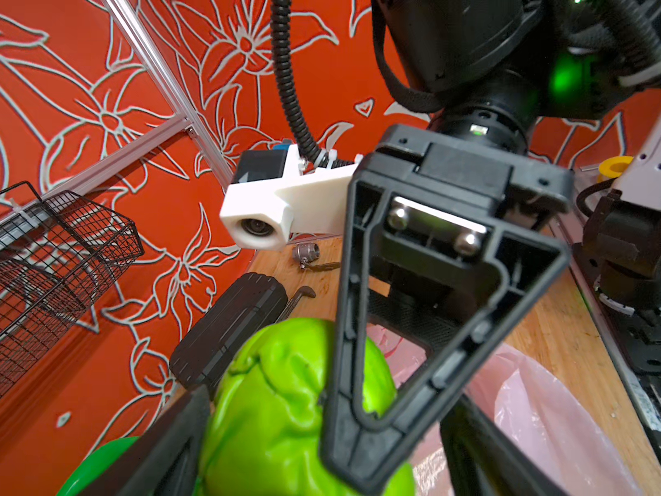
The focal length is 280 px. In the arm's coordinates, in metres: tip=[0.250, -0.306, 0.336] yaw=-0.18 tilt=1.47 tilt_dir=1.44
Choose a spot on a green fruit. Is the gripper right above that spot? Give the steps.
Green fruit: pixel (259, 453)
Going straight down, the gripper lands at: (320, 399)
Error right in the picture ~ -0.009 m
Error up in the picture ~ -0.019 m
Picture right, in the arm's axes = (cos(yaw), sin(yaw)) = (cos(-0.18), sin(-0.18)) = (0.984, -0.179)
Picture up, in the arm's axes = (-sin(yaw), cos(yaw)) = (0.179, 0.984)
Move = error right * picture right + error up * picture up = -0.009 * (0.984, -0.179) + (-0.019) * (0.179, 0.984) = (-0.012, -0.017) m
New position = tip + move = (0.250, -0.306) + (-0.012, -0.017) = (0.238, -0.323) m
Distance to move = sqrt((-0.012)**2 + (-0.017)**2) = 0.021 m
Lined up (within 0.02 m)? 0.021 >= 0.02, so no
